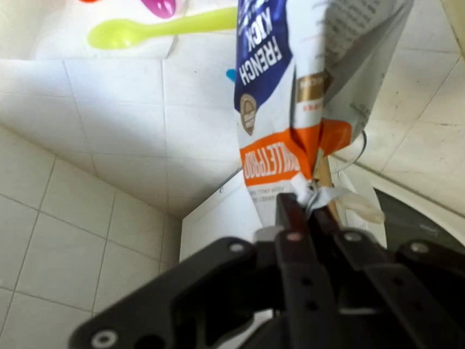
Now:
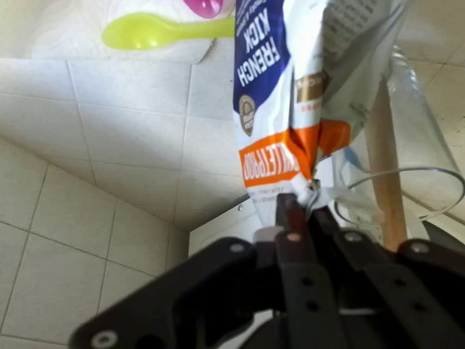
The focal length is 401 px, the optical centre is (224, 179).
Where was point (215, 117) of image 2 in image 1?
[188, 105]
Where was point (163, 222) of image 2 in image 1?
[157, 211]
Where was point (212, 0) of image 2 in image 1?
[166, 2]
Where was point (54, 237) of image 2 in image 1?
[61, 217]
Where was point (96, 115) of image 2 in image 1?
[91, 109]
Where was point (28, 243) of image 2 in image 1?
[39, 220]
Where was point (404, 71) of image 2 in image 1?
hidden
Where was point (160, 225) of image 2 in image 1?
[156, 214]
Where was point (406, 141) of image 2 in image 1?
hidden
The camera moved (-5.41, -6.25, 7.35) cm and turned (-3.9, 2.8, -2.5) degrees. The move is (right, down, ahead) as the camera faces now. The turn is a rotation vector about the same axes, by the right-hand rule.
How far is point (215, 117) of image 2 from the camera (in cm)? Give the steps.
Same point in image 1: (188, 105)
Lens distortion: small
With the camera's turn undone = (188, 105) rotated by (3.9, -2.8, 2.5) degrees = (171, 74)
Disparity in x = 171 - 215 = -44 px
Pixels from centre = 171 - 224 = -53 px
Depth = (focal length * move right - pixels from centre * move ahead) / disparity = (401 * (-5.41) - (-53) * 7.35) / (-44) = (-2169.41 - (-389.55)) / (-44) = -1779.86 / (-44) = 40.5 cm
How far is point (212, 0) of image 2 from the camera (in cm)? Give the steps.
Same point in image 1: (166, 2)
Lens distortion: small
With the camera's turn undone = (166, 2) rotated by (3.9, -2.8, 2.5) degrees = (152, -36)
Disparity in x = 152 - 212 = -60 px
Pixels from centre = 152 - 224 = -72 px
Depth = (focal length * move right - pixels from centre * move ahead) / disparity = (401 * (-5.41) - (-72) * 7.35) / (-60) = (-2169.41 - (-529.2)) / (-60) = -1640.21 / (-60) = 27.3 cm
